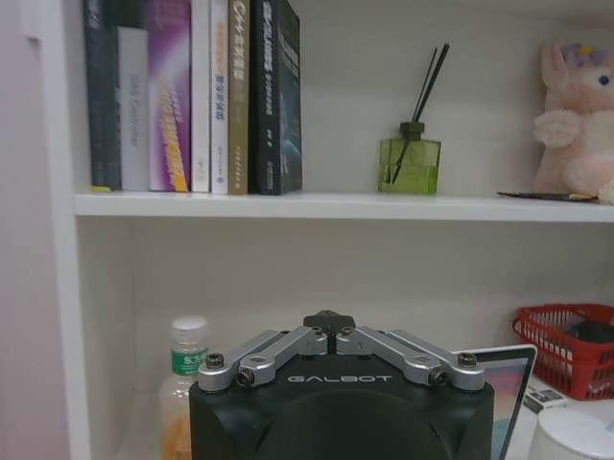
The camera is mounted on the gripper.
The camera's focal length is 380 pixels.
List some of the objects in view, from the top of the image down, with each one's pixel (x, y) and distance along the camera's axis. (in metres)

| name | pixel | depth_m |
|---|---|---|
| book | [99, 16] | 0.360 |
| book | [168, 21] | 0.387 |
| book | [219, 30] | 0.387 |
| book | [132, 42] | 0.393 |
| book | [241, 63] | 0.388 |
| pink plush toy | [576, 129] | 0.614 |
| book | [198, 138] | 0.412 |
| book | [275, 143] | 0.422 |
| green glass reed diffuser | [409, 164] | 0.632 |
| plastic bottle | [188, 342] | 0.410 |
| red plastic basket | [580, 370] | 0.637 |
| small white box | [539, 397] | 0.624 |
| white cylindrical container | [559, 433] | 0.424 |

